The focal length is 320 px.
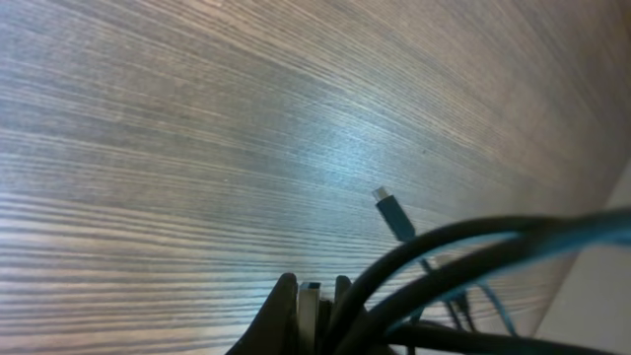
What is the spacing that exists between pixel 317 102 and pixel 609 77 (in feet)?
1.76

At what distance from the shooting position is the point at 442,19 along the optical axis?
28.6 cm

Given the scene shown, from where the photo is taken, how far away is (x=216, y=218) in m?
0.24

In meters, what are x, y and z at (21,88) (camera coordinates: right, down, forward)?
(-0.148, -0.045, 0.159)

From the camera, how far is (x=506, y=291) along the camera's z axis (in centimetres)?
58.3

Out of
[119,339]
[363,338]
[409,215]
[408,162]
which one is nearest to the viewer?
[363,338]

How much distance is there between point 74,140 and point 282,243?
0.17 meters

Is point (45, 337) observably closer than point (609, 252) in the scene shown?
Yes

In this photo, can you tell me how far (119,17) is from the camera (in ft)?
0.56

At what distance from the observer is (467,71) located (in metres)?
0.33

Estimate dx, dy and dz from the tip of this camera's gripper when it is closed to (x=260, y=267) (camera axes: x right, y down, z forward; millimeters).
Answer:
(-47, 43, 180)

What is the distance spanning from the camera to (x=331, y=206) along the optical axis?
29.3 centimetres

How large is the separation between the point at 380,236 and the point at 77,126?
27.6cm

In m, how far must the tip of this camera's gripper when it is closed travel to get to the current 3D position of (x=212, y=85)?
0.16

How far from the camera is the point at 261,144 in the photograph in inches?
9.33

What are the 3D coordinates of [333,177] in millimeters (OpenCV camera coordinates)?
(15, 0, 283)

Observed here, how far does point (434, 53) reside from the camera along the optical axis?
29.5cm

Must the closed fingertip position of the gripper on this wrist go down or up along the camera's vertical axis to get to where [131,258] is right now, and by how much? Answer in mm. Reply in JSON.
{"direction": "down", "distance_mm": 21}

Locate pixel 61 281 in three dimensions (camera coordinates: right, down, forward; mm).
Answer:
(-160, 65, 198)

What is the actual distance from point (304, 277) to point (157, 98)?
0.659ft

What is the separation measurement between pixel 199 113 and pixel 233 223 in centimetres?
8.7

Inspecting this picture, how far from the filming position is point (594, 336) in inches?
27.35

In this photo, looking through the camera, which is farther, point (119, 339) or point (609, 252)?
point (609, 252)

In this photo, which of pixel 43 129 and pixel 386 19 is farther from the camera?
pixel 386 19

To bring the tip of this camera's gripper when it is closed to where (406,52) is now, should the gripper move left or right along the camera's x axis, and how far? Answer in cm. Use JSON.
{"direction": "right", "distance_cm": 8.0}

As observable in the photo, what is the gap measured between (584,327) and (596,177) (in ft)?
1.15

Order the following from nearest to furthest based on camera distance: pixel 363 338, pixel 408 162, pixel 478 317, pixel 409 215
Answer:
pixel 363 338 < pixel 408 162 < pixel 409 215 < pixel 478 317
